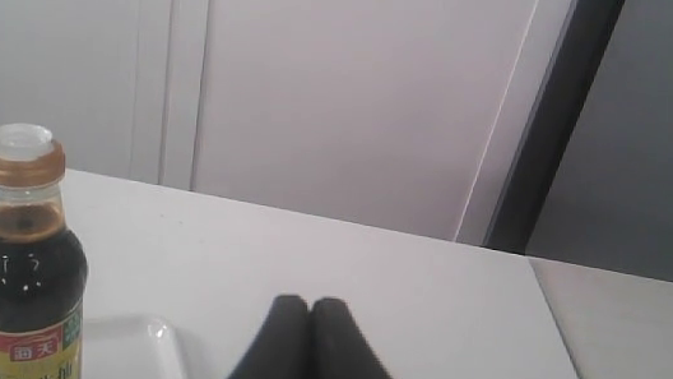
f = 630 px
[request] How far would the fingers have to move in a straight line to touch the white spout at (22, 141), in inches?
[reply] approx. 10.4 in
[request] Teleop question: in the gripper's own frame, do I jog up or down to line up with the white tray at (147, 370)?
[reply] down
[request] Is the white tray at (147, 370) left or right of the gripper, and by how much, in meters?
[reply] 0.128 m left
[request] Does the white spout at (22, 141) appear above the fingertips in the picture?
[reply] yes
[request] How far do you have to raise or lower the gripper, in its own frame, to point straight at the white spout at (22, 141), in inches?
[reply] 1.1 in down
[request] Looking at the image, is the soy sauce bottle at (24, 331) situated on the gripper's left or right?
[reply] left
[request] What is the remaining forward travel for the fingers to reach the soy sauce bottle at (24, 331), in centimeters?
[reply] approx. 20.3 cm
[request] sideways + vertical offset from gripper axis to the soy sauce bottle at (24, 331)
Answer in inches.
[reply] 6.2 in left / 5.2 in down
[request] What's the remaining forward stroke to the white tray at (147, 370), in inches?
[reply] approx. 12.9 in
